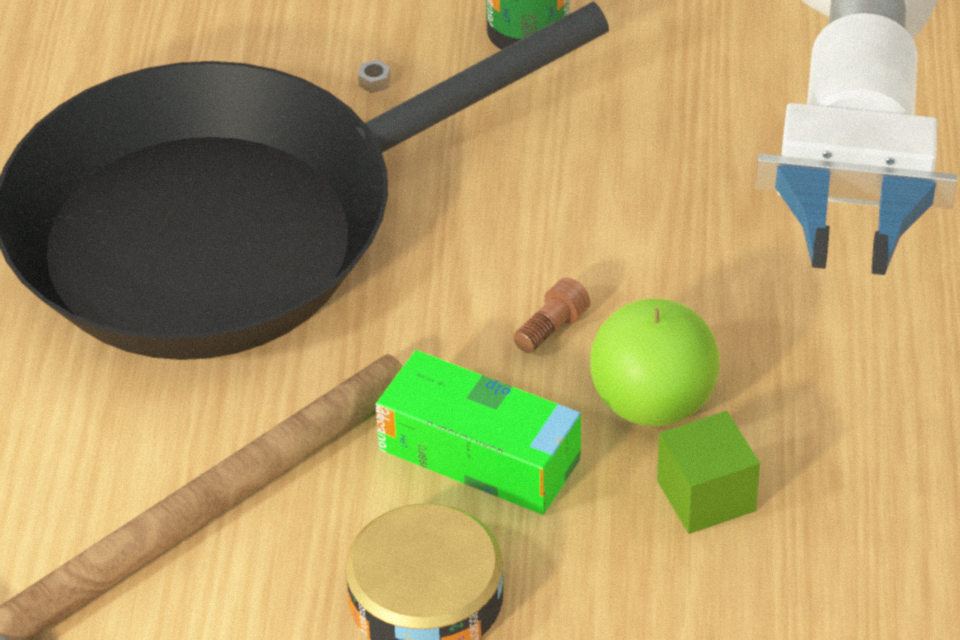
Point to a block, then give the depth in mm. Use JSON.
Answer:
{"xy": [708, 472], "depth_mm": 1496}

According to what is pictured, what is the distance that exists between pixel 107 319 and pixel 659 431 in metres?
0.340

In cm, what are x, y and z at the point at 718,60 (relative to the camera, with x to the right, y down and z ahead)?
(15.7, -17.1, 178.9)

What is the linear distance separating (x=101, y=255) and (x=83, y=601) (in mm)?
271

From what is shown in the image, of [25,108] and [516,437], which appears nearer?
[516,437]

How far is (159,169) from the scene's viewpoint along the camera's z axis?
1725mm

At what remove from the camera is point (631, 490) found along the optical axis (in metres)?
1.543

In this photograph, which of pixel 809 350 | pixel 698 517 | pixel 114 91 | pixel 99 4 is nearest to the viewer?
pixel 698 517

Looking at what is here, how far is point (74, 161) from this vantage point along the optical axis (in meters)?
1.713

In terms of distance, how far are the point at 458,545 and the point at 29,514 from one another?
9.94 inches

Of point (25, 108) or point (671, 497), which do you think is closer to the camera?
point (671, 497)

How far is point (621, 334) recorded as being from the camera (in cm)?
153.8

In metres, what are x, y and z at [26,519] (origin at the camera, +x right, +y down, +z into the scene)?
(-0.256, 0.113, 1.538)

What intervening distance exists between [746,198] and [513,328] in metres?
0.182

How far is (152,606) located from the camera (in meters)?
1.495

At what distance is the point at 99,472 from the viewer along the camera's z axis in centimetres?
156.1

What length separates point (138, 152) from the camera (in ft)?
5.694

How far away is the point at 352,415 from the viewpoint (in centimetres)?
156.3

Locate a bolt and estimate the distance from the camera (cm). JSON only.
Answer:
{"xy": [552, 314], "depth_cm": 161.1}
